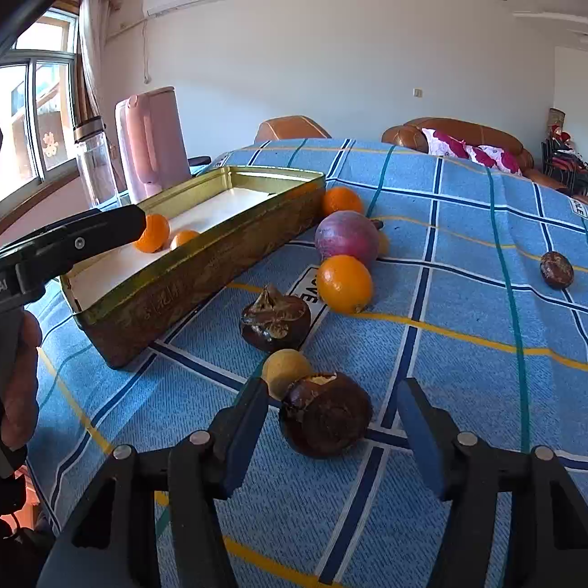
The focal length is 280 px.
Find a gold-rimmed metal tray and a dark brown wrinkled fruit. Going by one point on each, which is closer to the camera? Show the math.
Gold-rimmed metal tray: at (125, 296), depth ≈ 14.4 cm
Dark brown wrinkled fruit: at (326, 411), depth ≈ 9.8 cm
Depths: 9.8 < 14.4
Answer: dark brown wrinkled fruit
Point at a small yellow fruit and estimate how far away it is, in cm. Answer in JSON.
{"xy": [286, 366], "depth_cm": 13.1}
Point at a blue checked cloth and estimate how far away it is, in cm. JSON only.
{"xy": [354, 525], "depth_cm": 9.3}
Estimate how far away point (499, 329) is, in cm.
17.4
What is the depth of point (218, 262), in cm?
20.7
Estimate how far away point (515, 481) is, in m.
0.06
